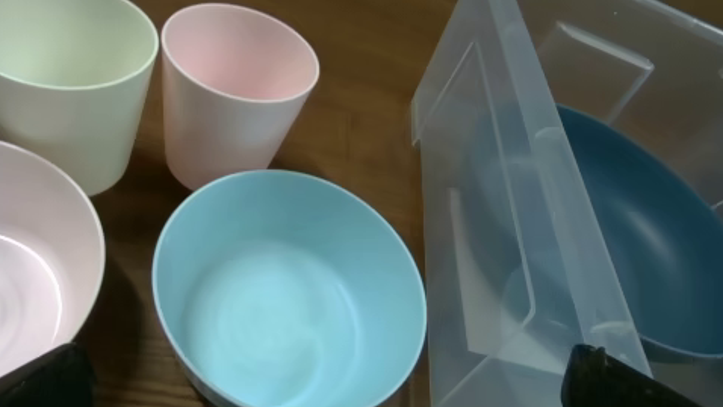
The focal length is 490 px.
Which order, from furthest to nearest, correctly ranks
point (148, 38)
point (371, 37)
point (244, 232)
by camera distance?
point (371, 37), point (244, 232), point (148, 38)

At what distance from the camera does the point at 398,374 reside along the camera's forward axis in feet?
0.659

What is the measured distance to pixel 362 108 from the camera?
1.263 feet

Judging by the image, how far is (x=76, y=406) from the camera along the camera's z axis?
0.087 m

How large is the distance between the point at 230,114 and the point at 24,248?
108mm

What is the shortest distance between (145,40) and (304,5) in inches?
10.58

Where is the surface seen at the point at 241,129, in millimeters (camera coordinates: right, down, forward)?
(-56, -34, 224)

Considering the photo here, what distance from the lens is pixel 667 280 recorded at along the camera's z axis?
33.4cm

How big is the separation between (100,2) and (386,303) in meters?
0.196

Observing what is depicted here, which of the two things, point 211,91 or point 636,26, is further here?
point 636,26

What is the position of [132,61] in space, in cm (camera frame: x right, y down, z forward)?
(-10.8, -6.7, 22.4)

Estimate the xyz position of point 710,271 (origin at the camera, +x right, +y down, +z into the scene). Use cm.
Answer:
(22.1, 4.3, 32.4)

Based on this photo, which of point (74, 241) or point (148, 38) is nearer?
point (74, 241)

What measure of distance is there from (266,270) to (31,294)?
0.106 m

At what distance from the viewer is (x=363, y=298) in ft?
0.833

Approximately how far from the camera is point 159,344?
0.212 metres

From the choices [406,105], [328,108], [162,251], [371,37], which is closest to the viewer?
[162,251]

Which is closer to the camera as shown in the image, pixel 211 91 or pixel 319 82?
pixel 211 91

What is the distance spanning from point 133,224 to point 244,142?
7.2 cm

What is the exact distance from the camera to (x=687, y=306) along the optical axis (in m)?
0.315

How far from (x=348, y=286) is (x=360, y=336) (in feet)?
0.089

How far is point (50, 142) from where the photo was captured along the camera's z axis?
7.75 inches

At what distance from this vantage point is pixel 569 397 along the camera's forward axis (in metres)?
0.097
